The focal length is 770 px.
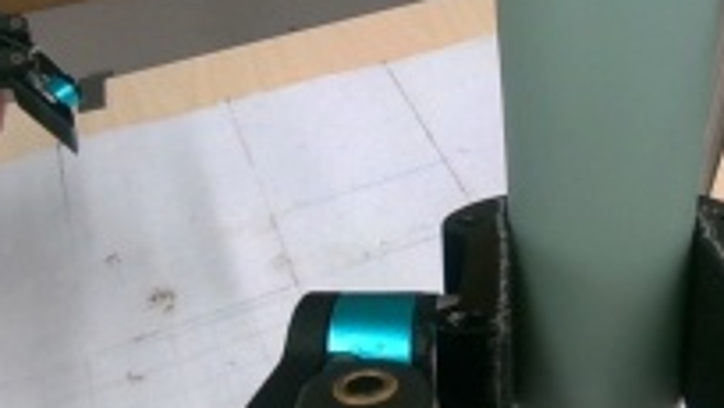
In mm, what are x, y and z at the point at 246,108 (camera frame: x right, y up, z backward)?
(-84, 73, -625)

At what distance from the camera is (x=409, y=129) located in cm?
58.7

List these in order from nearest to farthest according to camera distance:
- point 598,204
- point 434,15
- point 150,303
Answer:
point 598,204, point 150,303, point 434,15

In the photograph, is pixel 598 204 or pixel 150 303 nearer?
pixel 598 204

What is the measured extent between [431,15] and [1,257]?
396mm

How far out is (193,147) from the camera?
0.599 meters

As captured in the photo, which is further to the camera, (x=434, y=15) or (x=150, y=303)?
(x=434, y=15)

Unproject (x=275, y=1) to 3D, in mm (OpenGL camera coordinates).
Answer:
(-195, 483, -1938)

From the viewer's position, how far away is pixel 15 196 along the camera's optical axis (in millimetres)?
584

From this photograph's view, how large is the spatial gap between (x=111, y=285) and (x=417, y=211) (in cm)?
19.6

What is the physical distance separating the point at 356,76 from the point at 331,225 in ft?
0.528

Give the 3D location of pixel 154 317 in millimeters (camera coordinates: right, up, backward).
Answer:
(-121, -69, -493)

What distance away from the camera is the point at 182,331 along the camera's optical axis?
48.3cm

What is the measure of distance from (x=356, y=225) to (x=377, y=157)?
66 mm

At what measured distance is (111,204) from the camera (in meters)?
0.567

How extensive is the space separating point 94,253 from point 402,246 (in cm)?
19.8

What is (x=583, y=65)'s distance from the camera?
0.245ft

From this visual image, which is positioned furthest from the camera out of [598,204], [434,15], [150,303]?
[434,15]

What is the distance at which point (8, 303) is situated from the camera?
1.693 feet

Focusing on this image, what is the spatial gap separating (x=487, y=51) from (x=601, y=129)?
23.17 inches

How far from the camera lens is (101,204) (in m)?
0.568

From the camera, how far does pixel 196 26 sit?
1.893 m
